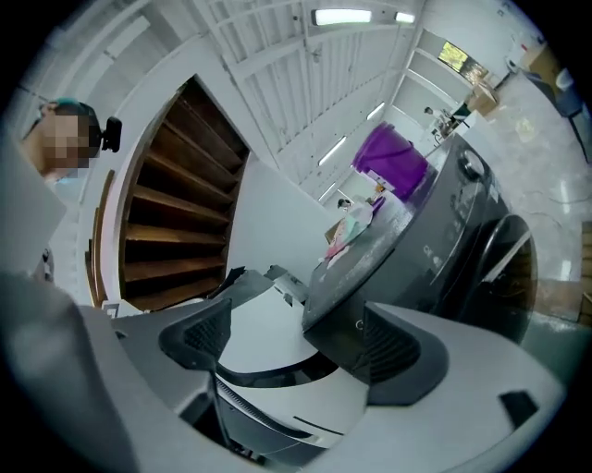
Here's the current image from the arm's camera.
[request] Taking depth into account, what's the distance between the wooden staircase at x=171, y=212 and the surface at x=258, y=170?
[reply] 1.22 meters
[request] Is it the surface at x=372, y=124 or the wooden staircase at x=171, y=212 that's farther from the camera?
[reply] The surface at x=372, y=124
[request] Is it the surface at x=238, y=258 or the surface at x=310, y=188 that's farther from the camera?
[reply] The surface at x=310, y=188
